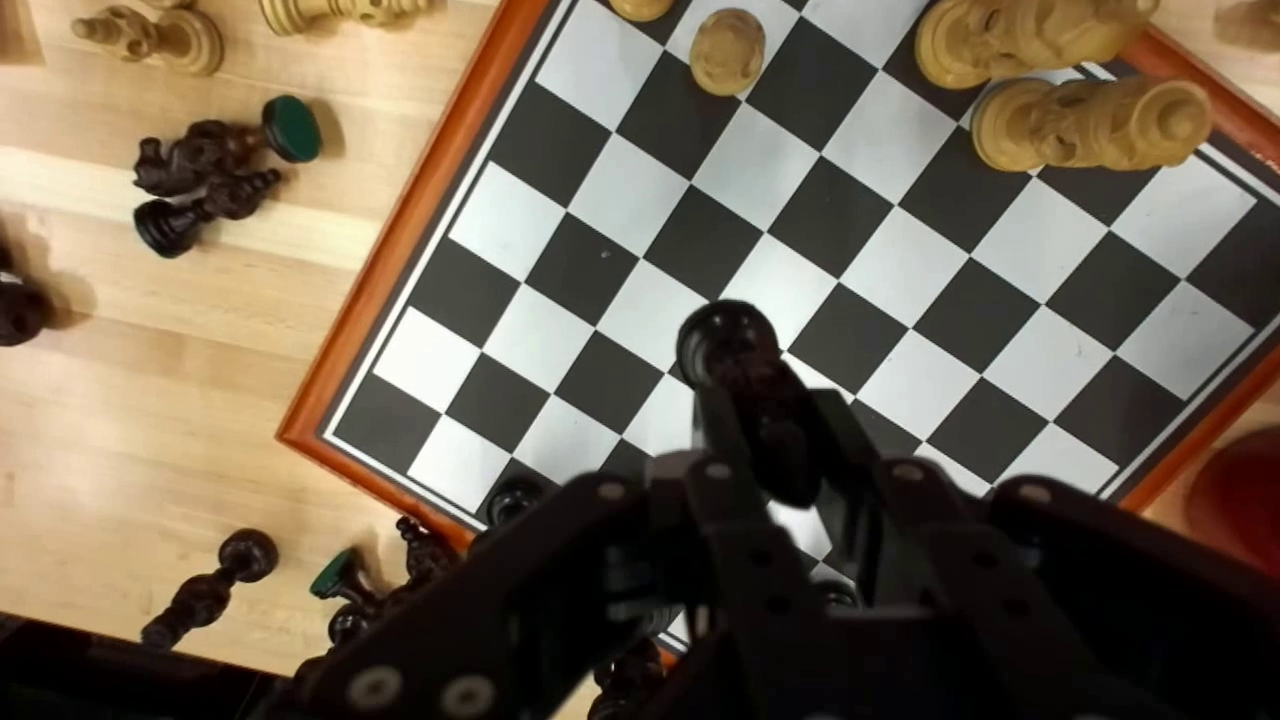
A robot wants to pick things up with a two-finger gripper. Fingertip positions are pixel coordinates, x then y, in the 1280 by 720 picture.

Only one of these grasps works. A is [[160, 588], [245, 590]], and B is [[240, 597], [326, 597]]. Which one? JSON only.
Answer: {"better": "A", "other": "misses"}

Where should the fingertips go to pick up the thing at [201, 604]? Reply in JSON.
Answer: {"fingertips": [[169, 566], [238, 627]]}

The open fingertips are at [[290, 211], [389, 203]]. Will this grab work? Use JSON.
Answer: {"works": false, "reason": "misses"}

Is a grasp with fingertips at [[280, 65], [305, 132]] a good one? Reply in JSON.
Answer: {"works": false, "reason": "finger_hits_object"}

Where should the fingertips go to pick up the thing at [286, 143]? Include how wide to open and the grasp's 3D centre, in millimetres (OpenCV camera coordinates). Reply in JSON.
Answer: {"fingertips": [[286, 67], [313, 187]], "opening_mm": 53, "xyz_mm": [-157, -107, 339]}

